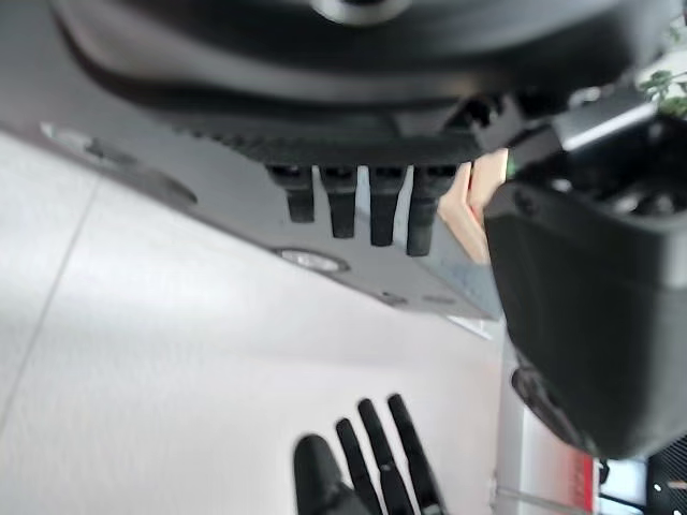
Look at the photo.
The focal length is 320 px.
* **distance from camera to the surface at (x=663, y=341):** 0.06 m
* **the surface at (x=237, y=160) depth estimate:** 0.42 m
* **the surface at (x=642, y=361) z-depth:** 0.07 m
